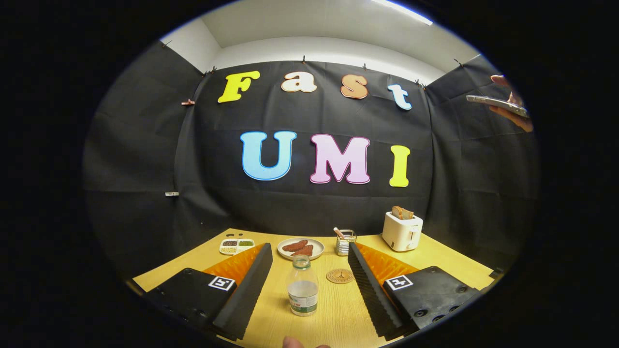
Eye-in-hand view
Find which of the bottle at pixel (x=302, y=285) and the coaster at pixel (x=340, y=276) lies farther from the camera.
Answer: The coaster.
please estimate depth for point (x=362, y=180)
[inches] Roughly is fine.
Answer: 34 inches.
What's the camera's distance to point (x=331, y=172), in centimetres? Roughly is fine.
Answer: 85 centimetres.
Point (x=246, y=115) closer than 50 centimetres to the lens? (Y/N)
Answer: N.
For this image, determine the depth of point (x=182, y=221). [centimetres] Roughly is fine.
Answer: 73 centimetres.
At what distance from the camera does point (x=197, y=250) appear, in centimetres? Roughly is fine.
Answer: 49 centimetres.
